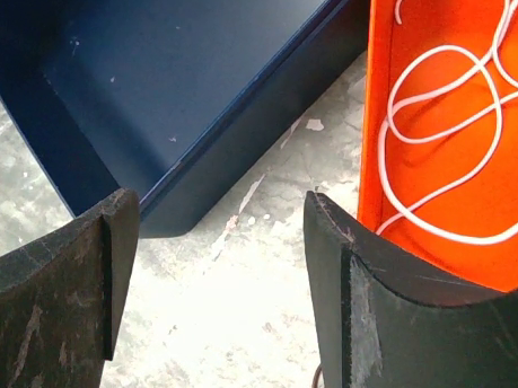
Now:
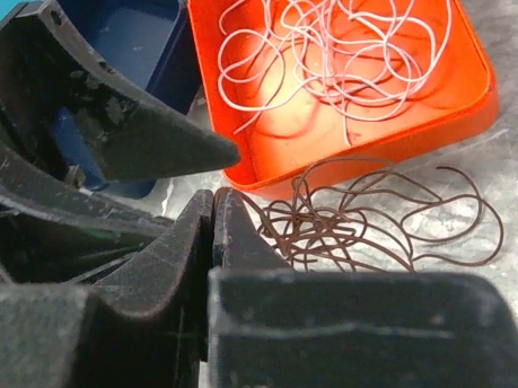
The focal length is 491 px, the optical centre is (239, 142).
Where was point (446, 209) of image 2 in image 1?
out of view
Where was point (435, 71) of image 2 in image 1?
out of view
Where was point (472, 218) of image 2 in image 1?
out of view
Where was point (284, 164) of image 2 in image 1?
hidden
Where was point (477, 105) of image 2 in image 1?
out of view
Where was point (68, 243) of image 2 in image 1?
out of view
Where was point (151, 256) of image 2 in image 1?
on the gripper
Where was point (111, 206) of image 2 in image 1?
moved
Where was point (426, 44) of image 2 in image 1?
out of view
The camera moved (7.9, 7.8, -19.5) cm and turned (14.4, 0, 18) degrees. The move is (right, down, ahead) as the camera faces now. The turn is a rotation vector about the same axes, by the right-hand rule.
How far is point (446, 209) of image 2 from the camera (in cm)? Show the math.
Match in image 1: out of view, so can't triangulate
Depth by eye ≈ 32.3 cm
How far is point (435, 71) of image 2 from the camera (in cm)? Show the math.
Match in image 1: out of view, so can't triangulate
Depth by eye ≈ 34.3 cm
